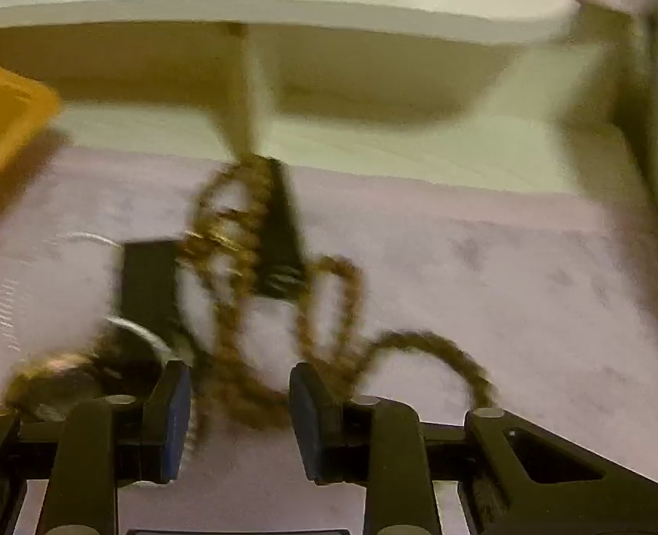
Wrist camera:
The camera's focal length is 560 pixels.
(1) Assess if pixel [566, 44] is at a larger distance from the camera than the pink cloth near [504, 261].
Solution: yes
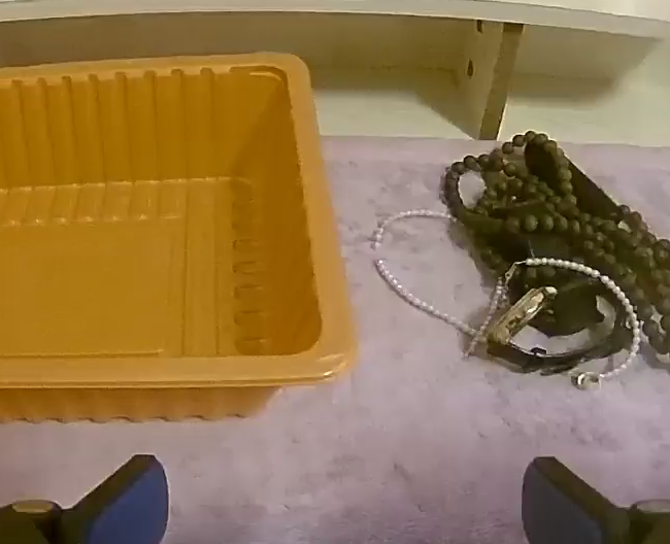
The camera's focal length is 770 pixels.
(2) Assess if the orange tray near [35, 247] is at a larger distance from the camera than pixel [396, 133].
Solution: no
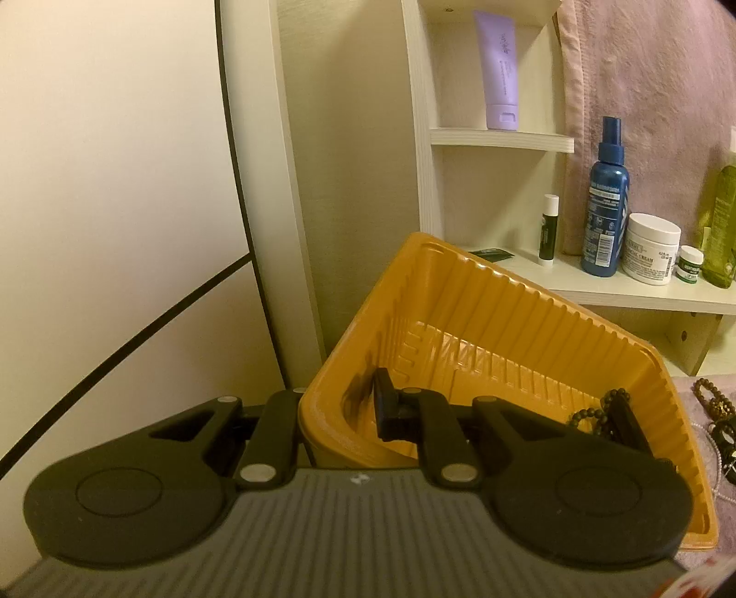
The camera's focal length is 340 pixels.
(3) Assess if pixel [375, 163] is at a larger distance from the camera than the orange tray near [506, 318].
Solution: yes
